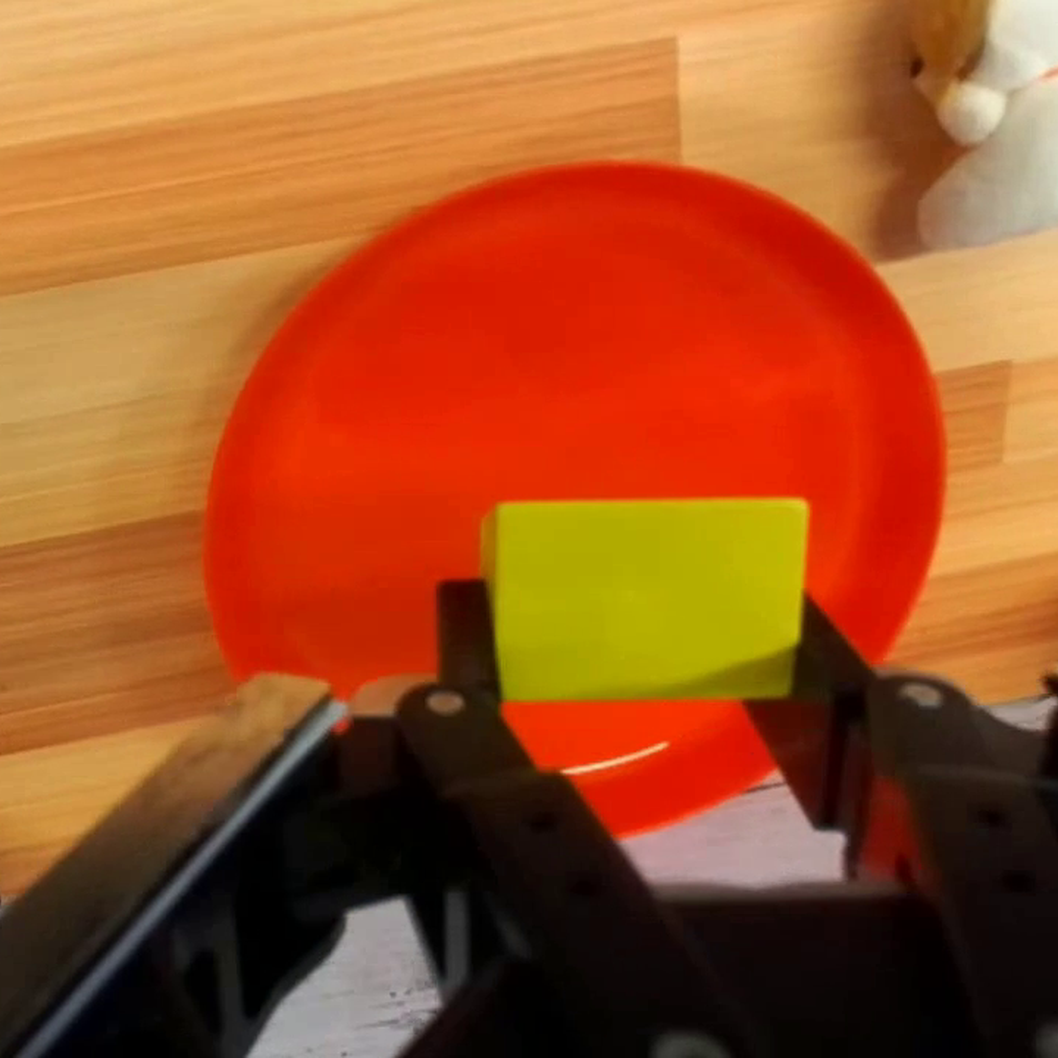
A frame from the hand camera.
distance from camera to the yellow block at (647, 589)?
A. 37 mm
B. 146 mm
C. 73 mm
B
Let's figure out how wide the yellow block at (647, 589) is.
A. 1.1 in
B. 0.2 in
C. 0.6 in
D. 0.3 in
A
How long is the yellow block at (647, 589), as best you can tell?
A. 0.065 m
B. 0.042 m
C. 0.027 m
B
